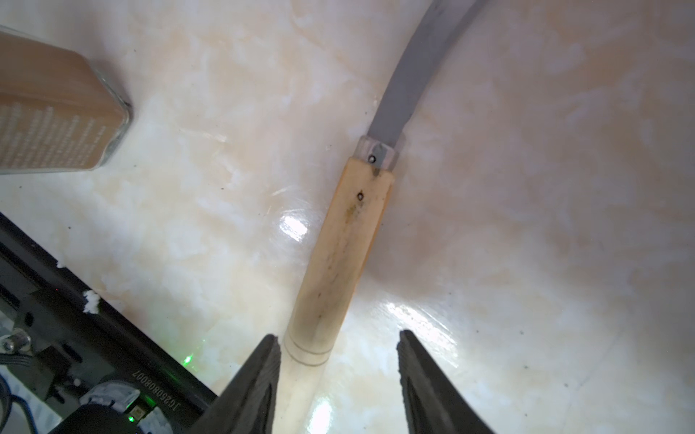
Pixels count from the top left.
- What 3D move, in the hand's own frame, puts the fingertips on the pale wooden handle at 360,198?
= Right 0.7 centimeters / up 5.1 centimeters / forward 2.1 centimeters
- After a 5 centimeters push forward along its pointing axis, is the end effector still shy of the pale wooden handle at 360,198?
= No
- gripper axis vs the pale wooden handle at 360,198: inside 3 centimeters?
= No
